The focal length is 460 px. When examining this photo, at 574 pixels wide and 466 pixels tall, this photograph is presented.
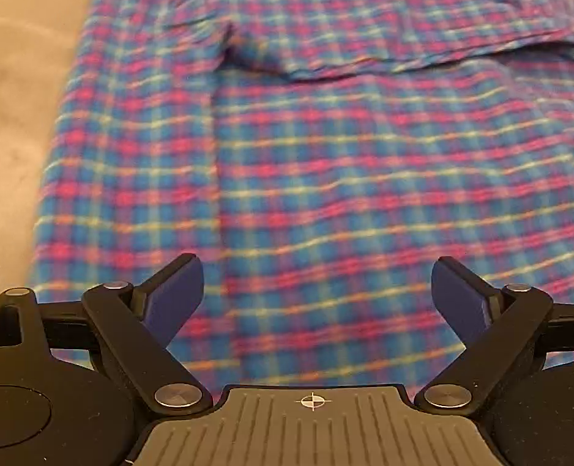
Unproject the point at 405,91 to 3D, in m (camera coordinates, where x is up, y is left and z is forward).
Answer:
(0.083, -0.070, 0.253)

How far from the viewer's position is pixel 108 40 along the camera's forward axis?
0.787 ft

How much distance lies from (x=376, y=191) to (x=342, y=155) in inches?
1.05

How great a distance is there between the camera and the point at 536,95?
269 millimetres

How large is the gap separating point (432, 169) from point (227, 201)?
0.104 metres

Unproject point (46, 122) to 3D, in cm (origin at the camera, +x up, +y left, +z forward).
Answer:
(5.6, 13.5, 22.1)

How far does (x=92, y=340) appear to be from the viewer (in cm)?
9.0

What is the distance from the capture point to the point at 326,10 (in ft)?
0.919

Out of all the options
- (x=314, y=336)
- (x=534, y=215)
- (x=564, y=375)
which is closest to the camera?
(x=564, y=375)

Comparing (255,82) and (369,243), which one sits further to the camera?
(255,82)

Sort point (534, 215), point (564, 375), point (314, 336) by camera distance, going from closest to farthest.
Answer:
point (564, 375)
point (314, 336)
point (534, 215)

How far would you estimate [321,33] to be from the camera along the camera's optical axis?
10.48 inches

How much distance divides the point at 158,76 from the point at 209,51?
0.033 metres

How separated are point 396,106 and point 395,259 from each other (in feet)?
0.324

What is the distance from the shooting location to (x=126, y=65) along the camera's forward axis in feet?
0.769

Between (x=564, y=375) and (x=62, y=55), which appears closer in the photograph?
(x=564, y=375)

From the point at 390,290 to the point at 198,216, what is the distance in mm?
86

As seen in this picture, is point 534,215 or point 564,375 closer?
point 564,375

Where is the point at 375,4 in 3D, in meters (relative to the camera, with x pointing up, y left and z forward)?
(0.158, -0.061, 0.283)

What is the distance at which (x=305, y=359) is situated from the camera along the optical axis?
169 millimetres

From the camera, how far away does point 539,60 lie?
0.290 meters

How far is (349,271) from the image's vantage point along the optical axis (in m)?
0.190

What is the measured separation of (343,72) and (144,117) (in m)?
0.117
